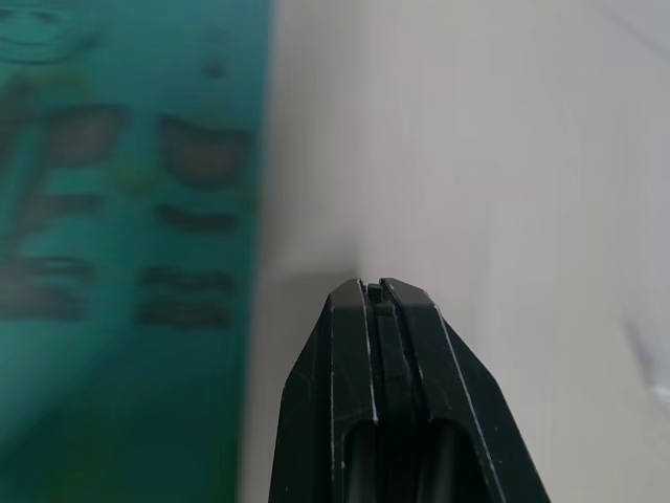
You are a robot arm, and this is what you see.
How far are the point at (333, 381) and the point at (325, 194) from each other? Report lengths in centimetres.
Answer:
6 centimetres
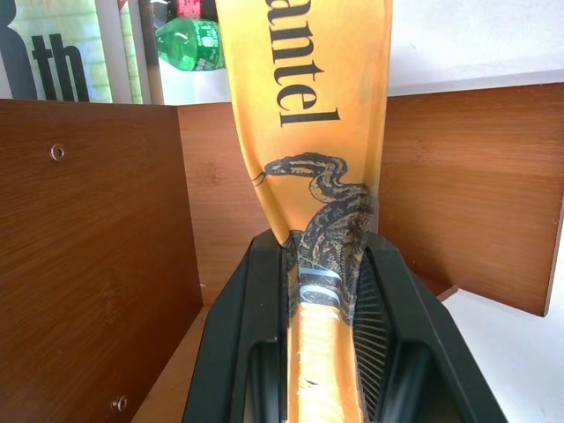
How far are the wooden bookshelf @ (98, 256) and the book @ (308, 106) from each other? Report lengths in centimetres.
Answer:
16 centimetres
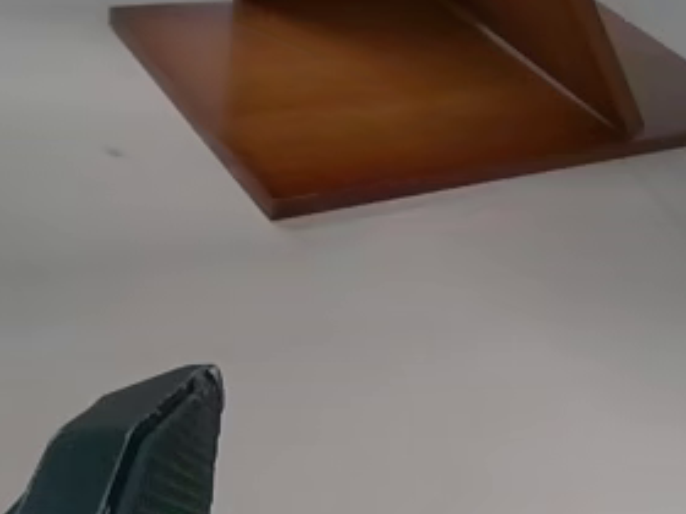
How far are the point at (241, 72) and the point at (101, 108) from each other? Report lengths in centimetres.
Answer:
7 centimetres
